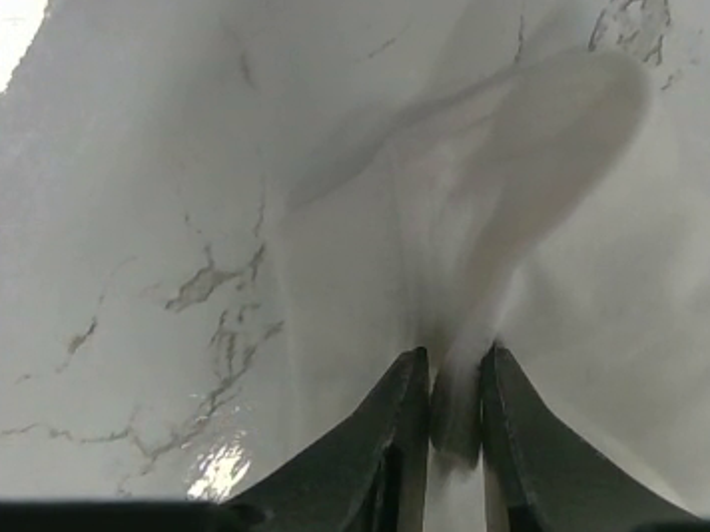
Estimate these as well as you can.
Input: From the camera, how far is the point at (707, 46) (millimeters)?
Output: 150 mm
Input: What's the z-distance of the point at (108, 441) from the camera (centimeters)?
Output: 15.0 cm
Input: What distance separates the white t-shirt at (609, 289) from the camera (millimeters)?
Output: 153 mm
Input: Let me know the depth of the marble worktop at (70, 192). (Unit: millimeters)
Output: 135 mm
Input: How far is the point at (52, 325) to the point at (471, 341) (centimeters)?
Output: 7.4 cm
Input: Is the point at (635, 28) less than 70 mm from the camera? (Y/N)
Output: N
